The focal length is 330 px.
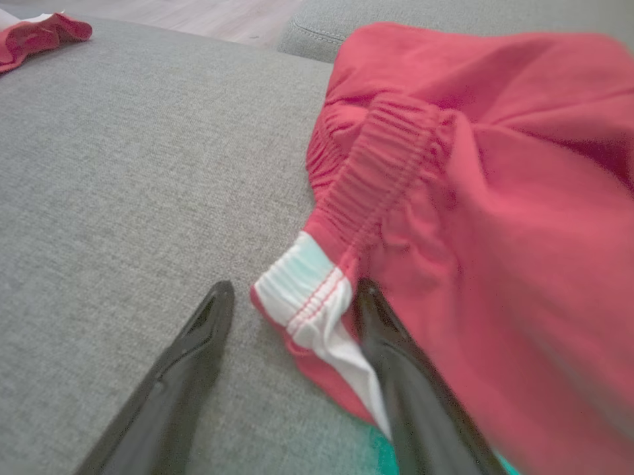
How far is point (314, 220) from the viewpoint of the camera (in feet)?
0.31

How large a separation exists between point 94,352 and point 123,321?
1.1 centimetres

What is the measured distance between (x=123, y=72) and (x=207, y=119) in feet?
0.26

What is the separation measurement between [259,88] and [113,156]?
9.4cm

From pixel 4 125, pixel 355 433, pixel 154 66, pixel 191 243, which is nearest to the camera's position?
pixel 355 433

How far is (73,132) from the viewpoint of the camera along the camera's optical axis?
0.470 feet

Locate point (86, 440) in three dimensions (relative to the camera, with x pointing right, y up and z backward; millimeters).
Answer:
(-56, -49, -70)

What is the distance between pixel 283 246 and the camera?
113mm

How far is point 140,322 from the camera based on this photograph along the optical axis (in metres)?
0.09

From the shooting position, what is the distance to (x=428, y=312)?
0.09 m

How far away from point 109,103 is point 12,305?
4.67 inches

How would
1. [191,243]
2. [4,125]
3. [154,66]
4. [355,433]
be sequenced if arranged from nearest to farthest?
[355,433] < [191,243] < [4,125] < [154,66]

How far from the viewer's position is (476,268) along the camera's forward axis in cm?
8.6

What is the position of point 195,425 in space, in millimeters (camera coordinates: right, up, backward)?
(-28, -44, -71)

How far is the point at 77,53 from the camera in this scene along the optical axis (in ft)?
0.67

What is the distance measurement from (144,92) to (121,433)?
6.87 inches

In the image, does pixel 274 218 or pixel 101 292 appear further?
pixel 274 218

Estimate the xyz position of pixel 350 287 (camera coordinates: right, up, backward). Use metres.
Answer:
(0.009, -0.014, -0.090)

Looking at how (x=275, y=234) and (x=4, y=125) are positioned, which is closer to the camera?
(x=275, y=234)

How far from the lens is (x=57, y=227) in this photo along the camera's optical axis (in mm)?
108

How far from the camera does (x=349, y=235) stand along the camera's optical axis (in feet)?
0.31

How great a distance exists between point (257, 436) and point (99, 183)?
4.41 inches

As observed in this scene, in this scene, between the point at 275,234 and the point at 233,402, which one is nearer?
the point at 233,402
